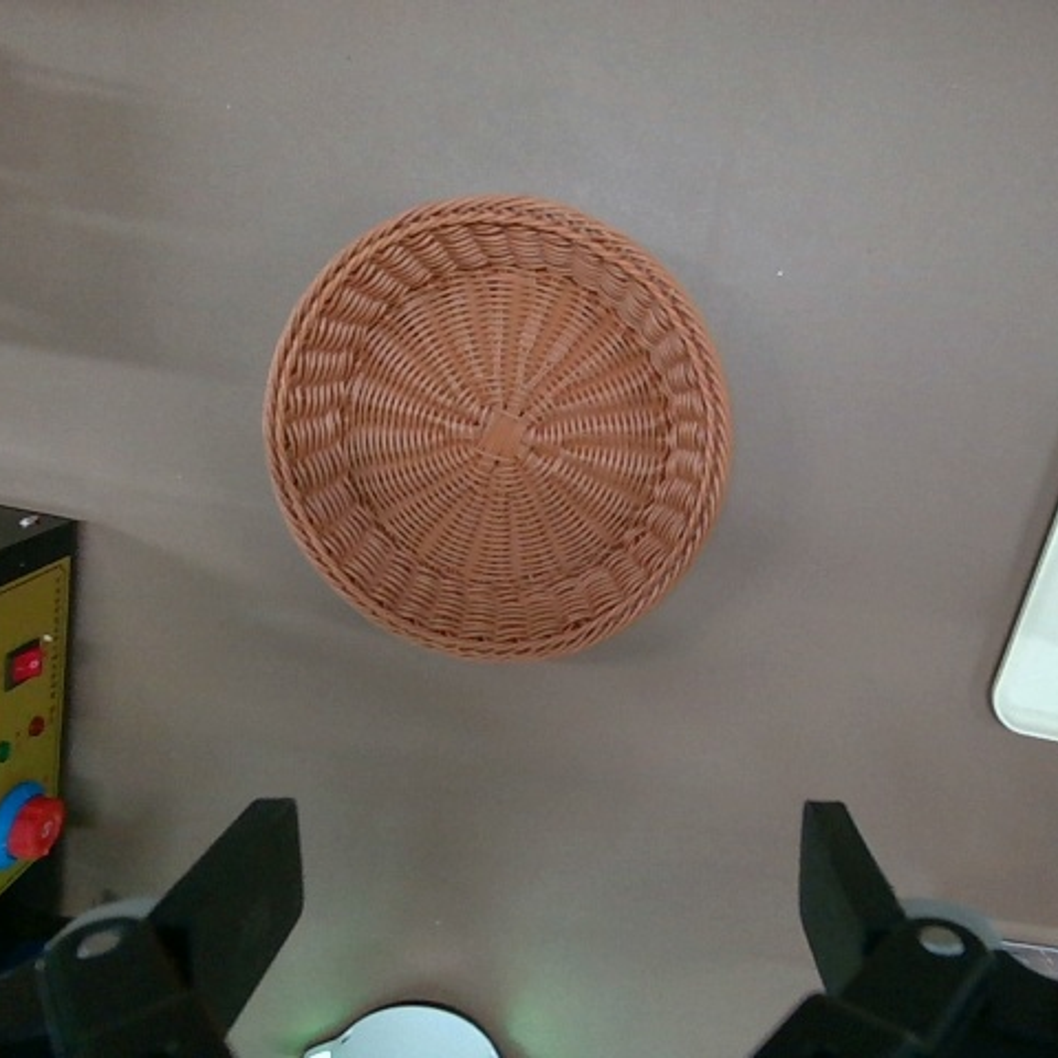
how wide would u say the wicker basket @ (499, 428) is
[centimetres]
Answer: 28.5 centimetres
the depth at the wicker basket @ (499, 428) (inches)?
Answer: 22.5 inches
